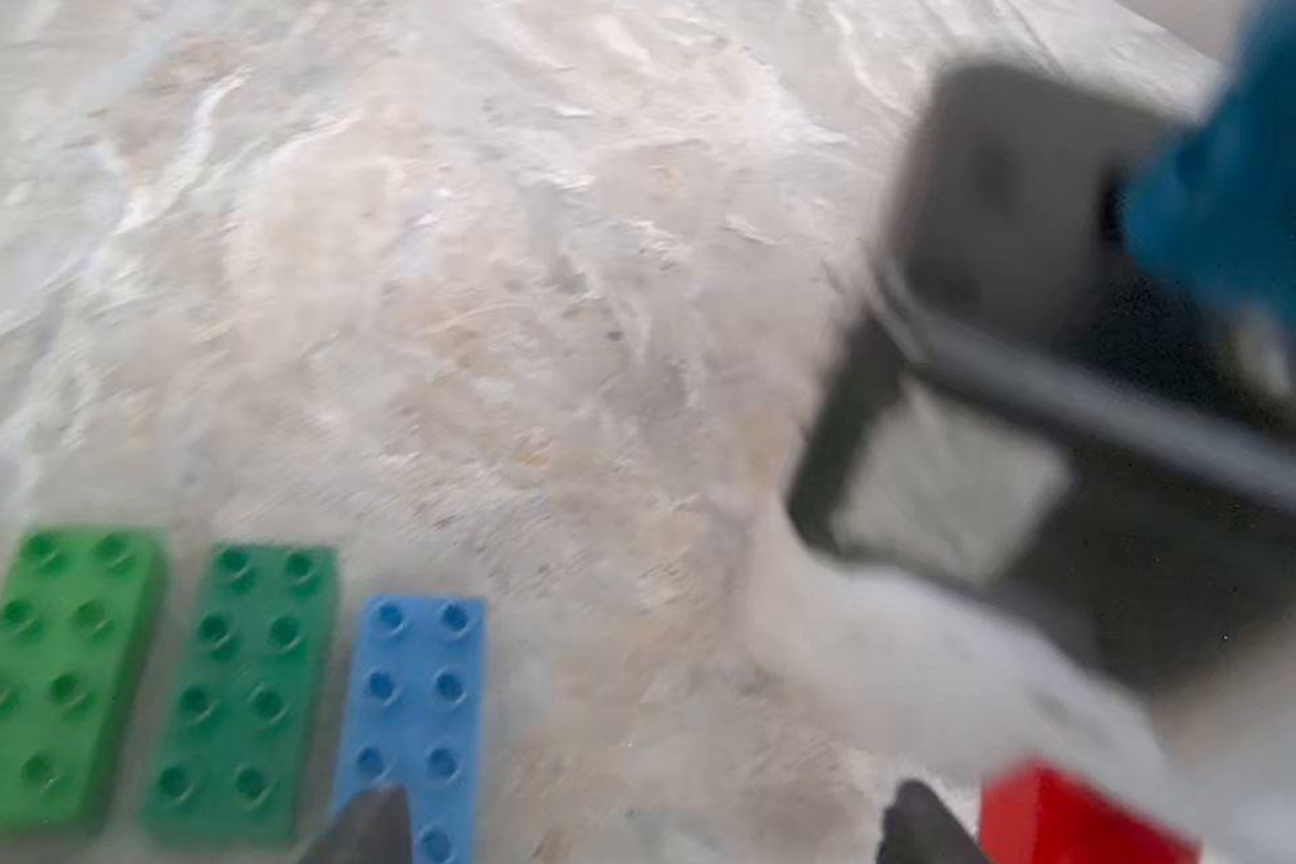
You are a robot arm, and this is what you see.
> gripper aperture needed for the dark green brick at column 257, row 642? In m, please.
0.032
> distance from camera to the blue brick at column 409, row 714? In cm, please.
20.9
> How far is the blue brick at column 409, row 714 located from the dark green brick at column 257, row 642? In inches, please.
1.6
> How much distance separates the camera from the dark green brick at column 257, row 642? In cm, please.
21.2
